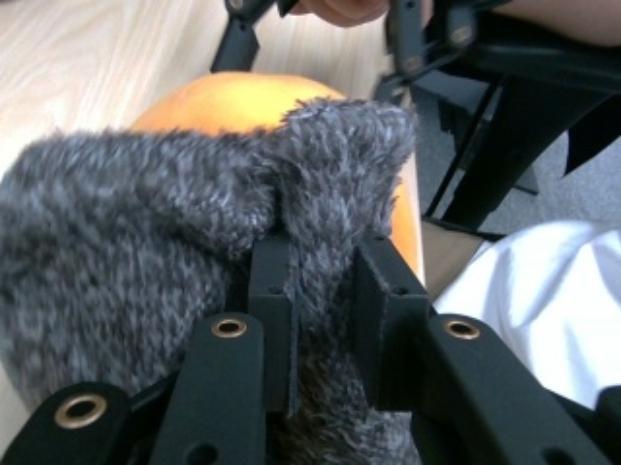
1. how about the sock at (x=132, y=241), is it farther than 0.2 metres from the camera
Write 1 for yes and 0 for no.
0
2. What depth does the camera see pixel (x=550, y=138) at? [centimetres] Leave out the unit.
47.3
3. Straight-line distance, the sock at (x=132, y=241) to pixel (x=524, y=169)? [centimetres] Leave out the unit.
51.7
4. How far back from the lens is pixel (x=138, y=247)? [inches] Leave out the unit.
3.6
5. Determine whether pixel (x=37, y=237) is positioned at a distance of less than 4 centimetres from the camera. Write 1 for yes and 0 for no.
0
